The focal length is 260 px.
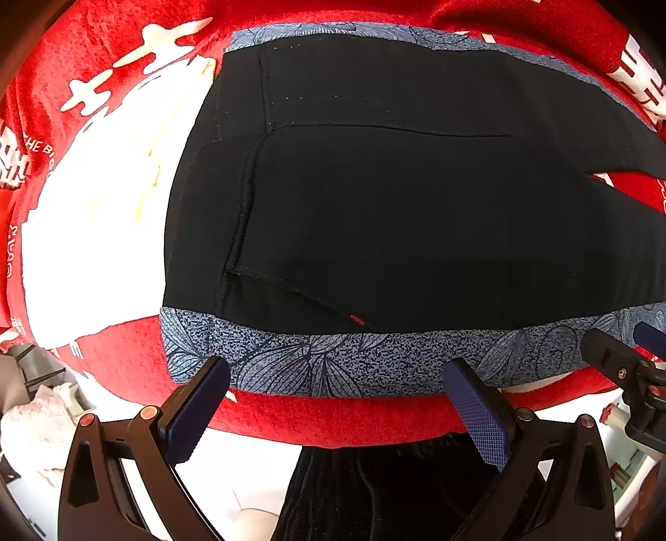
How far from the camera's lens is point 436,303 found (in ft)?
0.45

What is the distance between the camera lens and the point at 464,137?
0.15m

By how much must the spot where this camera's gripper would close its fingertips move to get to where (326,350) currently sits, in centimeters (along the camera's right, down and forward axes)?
(-0.4, 0.2, 0.5)

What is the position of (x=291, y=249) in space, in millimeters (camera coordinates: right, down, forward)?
(-25, -19, 146)

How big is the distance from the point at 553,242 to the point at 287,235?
187mm

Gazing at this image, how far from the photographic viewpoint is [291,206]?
0.15m

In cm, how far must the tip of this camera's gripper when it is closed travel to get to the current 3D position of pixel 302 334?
2.0

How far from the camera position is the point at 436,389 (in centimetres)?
13.1

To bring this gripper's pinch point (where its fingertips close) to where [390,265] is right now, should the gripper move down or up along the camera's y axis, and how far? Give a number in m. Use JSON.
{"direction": "up", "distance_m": 0.045}

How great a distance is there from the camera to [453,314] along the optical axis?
0.439ft

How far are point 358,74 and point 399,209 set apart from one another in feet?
0.46

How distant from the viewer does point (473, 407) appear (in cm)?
7.9

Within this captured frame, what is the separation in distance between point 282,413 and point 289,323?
61mm

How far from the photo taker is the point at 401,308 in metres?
0.14

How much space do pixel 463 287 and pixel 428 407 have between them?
78 millimetres

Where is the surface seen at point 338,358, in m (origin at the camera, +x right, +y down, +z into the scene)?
(0.002, 0.040, 0.134)

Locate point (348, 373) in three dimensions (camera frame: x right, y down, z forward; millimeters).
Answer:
(7, 49, 134)

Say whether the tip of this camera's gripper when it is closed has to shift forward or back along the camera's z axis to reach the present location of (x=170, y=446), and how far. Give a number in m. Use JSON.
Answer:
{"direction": "back", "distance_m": 0.075}

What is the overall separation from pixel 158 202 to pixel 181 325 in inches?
8.77

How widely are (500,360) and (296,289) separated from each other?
0.13 metres

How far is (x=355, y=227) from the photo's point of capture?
146 millimetres

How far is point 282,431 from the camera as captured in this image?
0.477ft
